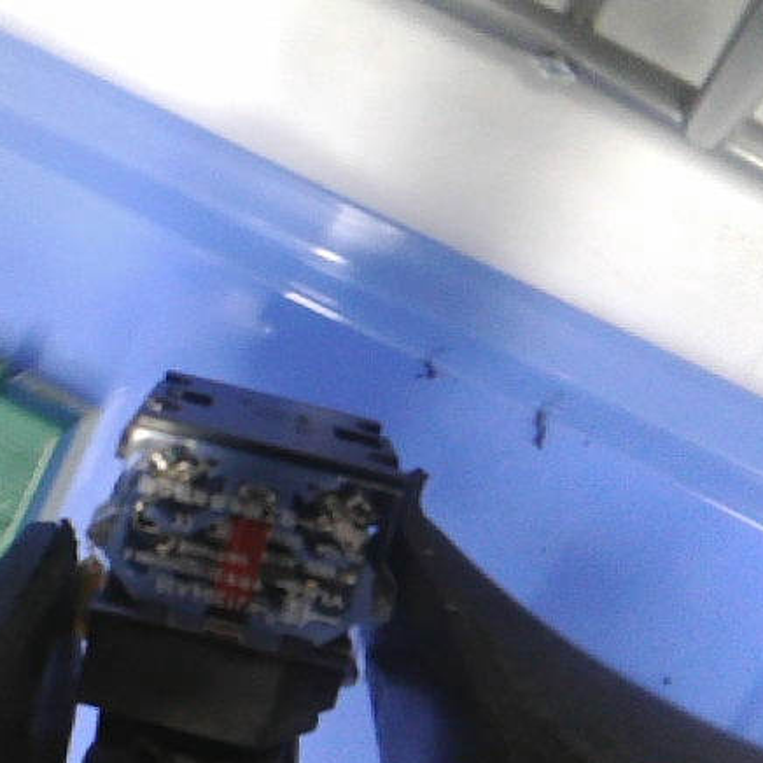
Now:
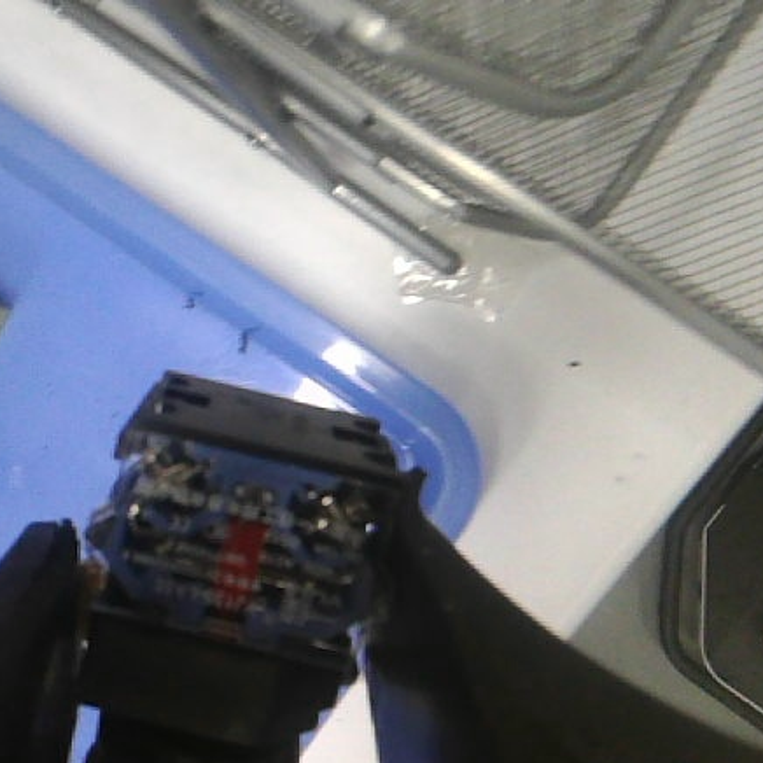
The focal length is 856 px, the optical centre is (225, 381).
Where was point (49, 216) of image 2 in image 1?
[150, 238]
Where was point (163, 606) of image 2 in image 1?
moved
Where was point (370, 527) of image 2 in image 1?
moved
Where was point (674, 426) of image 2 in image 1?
out of view
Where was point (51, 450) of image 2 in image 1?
hidden
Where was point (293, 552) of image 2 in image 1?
moved
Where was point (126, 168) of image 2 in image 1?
[279, 136]
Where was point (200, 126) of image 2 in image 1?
[412, 42]
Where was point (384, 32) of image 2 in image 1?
out of view
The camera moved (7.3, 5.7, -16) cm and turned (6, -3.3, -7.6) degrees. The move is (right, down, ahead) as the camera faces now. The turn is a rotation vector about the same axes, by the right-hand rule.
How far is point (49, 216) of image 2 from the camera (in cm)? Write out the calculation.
In image 1: (150, 238)
Lens distortion: small
Corrected for the turn = (150, 238) rotated by (-6, 3.3, 7.6) degrees = (213, 324)
Disparity in x = 213 - 49 = 164 px
Pixels from centre = 213 - 225 = -12 px
Depth = (focal length * move right - pixels from centre * move ahead) / disparity = (856 * 7.3 - (-12) * (-16)) / 164 = (6248.8 - 192) / 164 = 6056.8 / 164 = 36.9 cm
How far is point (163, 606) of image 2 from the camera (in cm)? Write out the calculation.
In image 1: it moved, so can't triangulate
Depth: about 10.8 cm
